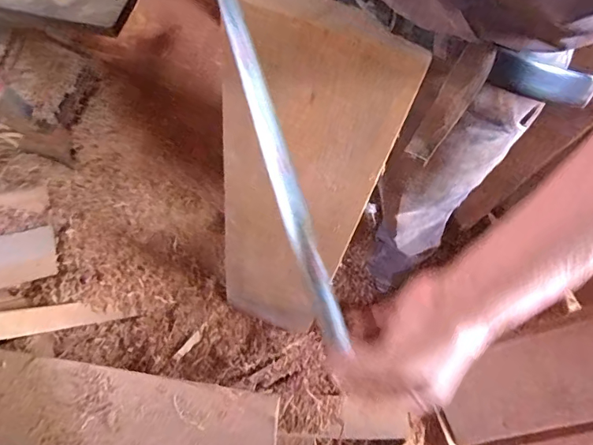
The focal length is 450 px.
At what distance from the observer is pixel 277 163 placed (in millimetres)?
391

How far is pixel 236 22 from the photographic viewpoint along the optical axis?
0.387 m

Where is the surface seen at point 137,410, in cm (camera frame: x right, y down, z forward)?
(-30.1, 35.2, 87.4)

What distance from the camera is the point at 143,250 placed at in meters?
1.169

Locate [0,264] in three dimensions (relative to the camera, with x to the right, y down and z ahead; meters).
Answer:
(-0.661, 0.089, 1.011)

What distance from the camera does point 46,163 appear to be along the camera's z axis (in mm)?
1091

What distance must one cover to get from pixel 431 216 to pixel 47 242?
0.883 m

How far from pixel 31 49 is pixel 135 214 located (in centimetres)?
45.7

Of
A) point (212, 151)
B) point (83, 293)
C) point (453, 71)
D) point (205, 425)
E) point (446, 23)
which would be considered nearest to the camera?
point (446, 23)

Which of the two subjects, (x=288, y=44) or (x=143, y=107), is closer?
(x=288, y=44)

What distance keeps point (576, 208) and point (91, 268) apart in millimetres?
1018

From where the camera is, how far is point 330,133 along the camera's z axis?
20.91 inches

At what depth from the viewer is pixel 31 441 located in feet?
2.834

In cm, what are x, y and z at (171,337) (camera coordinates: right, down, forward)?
(-30.7, 27.7, 112.3)

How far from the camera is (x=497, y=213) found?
104.6cm

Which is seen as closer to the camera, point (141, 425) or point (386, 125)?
point (386, 125)

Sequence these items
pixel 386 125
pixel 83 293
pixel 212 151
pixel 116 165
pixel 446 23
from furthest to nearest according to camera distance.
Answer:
1. pixel 212 151
2. pixel 116 165
3. pixel 83 293
4. pixel 386 125
5. pixel 446 23

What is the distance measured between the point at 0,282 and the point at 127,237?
0.288 m

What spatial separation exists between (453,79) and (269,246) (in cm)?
55.8

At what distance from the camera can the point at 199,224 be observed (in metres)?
1.247

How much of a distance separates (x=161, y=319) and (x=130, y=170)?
1.308 feet

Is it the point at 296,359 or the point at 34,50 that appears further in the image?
the point at 296,359

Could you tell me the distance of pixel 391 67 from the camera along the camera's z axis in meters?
0.426
